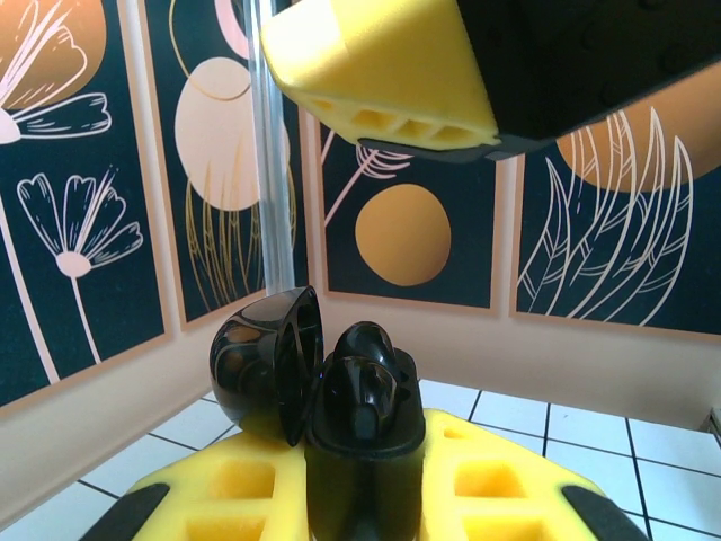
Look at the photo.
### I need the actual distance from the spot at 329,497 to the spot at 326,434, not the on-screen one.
0.9 centimetres

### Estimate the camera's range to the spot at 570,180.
64.6 centimetres

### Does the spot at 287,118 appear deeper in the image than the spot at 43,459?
Yes

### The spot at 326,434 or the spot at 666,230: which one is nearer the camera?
The spot at 326,434

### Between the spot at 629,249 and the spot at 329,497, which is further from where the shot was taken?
The spot at 629,249

